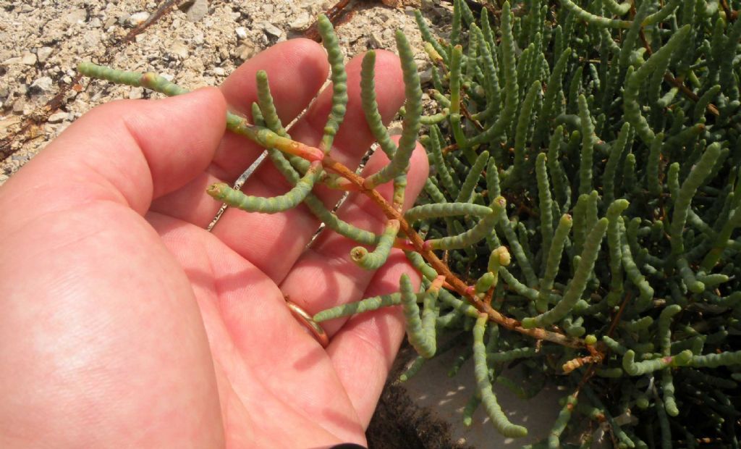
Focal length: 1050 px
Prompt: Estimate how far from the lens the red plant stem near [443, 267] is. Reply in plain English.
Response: Its depth is about 30.0 cm.

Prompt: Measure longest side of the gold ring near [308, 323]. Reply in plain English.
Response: around 2.0 cm

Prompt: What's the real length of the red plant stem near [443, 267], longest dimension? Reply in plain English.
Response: close to 9.0 cm

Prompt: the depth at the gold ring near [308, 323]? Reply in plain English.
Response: I'd estimate 31.9 cm.

